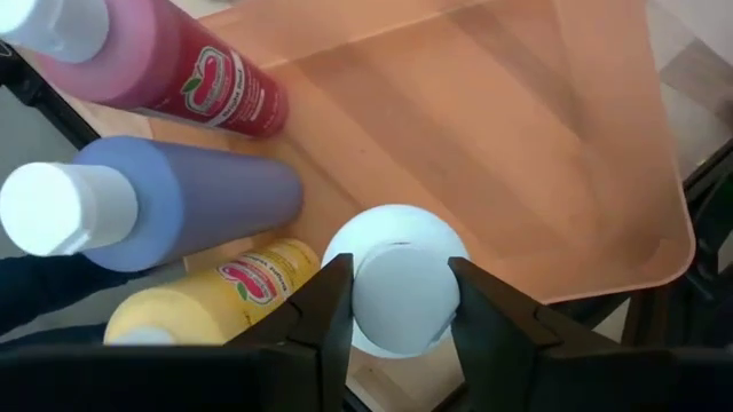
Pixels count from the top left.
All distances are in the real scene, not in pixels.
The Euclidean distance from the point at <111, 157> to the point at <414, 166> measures 0.174 meters.
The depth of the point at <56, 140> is 0.297 meters.
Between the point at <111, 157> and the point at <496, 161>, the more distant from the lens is the point at <496, 161>.
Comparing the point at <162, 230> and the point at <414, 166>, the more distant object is the point at <414, 166>.
